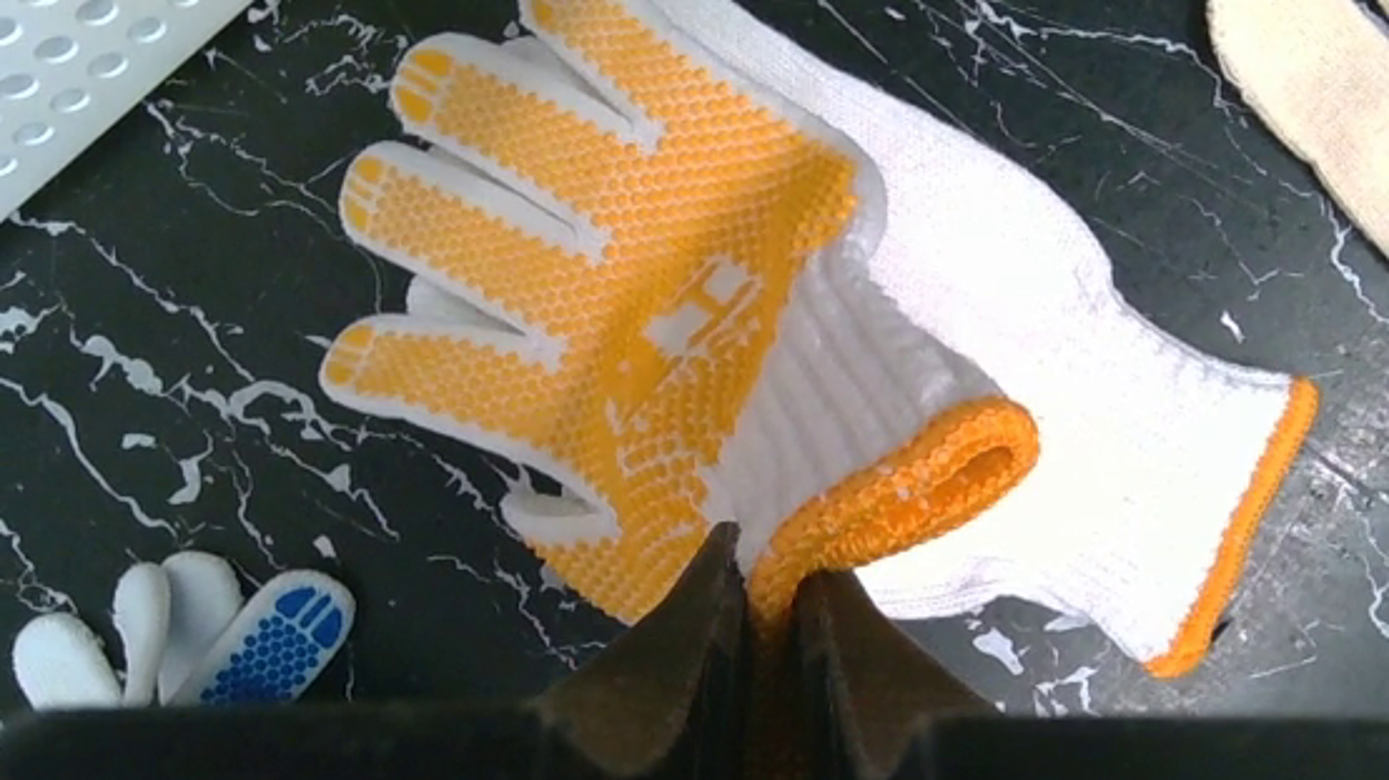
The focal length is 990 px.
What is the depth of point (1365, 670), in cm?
24.1
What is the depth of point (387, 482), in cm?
28.0
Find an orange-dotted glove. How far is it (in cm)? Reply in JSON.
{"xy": [700, 359], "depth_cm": 19.0}
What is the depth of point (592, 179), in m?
0.234
